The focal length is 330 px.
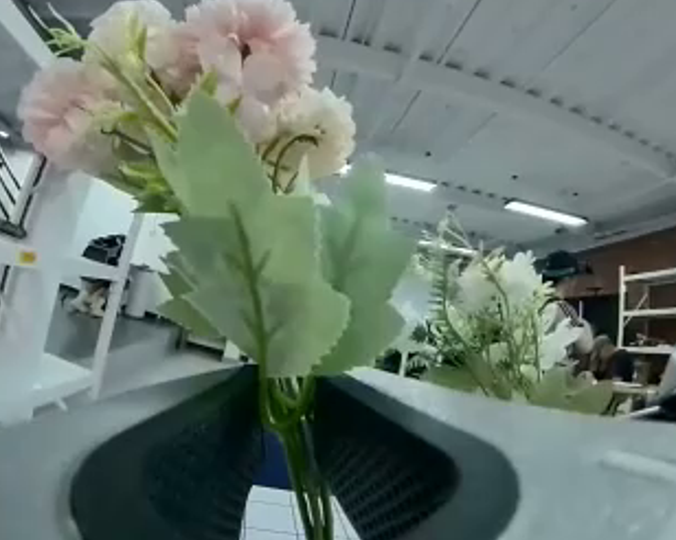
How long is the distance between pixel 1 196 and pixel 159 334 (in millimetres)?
2987

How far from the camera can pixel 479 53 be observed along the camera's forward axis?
6.539 ft

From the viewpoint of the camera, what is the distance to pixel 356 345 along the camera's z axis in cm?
10.1

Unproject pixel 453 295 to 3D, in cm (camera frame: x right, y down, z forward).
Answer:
(10.2, 2.4, 29.6)

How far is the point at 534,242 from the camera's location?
4897mm

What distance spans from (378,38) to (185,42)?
243.2 centimetres

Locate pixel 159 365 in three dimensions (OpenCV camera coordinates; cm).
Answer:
(-211.9, 123.9, 368.6)

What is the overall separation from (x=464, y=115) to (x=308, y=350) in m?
3.196

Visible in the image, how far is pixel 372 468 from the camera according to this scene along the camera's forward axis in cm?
8.5

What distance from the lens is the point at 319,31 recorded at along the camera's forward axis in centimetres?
198.0

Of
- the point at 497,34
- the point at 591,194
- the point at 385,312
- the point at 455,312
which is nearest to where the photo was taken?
the point at 385,312

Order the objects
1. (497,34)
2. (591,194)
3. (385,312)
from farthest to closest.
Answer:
(591,194) → (497,34) → (385,312)

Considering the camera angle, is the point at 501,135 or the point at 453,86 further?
the point at 501,135

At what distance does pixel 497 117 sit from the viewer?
267.0 centimetres

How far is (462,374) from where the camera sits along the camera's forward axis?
0.298 meters

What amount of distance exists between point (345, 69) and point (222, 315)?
2.449 metres

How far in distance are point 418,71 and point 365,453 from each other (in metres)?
2.571

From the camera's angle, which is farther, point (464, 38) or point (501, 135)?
point (501, 135)

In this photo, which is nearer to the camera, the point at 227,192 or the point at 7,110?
the point at 227,192

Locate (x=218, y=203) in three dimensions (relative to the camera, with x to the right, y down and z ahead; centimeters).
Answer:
(-3.0, -1.7, 7.9)

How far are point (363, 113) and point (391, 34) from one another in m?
1.007

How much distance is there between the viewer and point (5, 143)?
312.1cm

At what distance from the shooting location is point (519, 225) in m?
4.526
